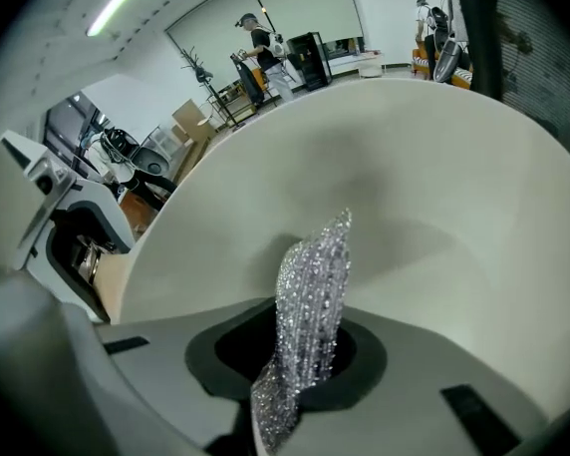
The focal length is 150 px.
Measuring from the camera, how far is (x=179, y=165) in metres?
2.524

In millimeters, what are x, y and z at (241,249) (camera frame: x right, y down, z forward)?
(-33, 17, 113)

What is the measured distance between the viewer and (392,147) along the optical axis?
8.4 centimetres

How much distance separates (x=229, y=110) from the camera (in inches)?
90.69

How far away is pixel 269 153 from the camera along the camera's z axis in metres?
0.098

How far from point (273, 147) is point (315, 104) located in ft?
0.135

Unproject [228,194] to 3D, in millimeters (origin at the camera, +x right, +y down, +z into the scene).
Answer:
(-40, -24, 103)

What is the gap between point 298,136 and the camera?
3.66 inches

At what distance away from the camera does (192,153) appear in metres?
2.782

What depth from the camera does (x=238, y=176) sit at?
10.1 centimetres

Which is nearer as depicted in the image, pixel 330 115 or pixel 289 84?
pixel 330 115

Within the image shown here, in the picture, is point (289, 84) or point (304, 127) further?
point (289, 84)

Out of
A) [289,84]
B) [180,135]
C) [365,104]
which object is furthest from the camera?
[180,135]

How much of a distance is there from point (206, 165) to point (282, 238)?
7.8 centimetres

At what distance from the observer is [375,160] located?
3.63 inches

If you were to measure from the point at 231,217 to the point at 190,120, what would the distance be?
13.068 feet

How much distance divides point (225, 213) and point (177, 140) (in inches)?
175.01

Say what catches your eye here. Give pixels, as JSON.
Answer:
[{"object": "scrubber", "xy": [318, 271]}]
